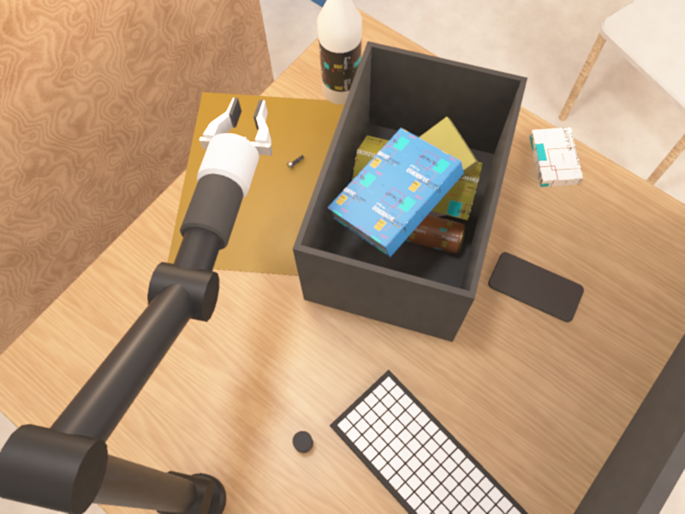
camera range to pixel [486, 170] (m)	1.216
closer to camera (the book located at [396, 191] vs the box located at [555, 157])	book
the keyboard located at [418, 455] / the box located at [555, 157] distance (m)	0.586
pixel [418, 303] z-depth (m)	0.976
the phone located at [536, 287] distance from lens (m)	1.123
farther target (the keyboard located at [418, 455], pixel [247, 64])	pixel [247, 64]
depth to pixel [417, 403] (m)	1.046
pixel [347, 172] observed depth (m)	1.163
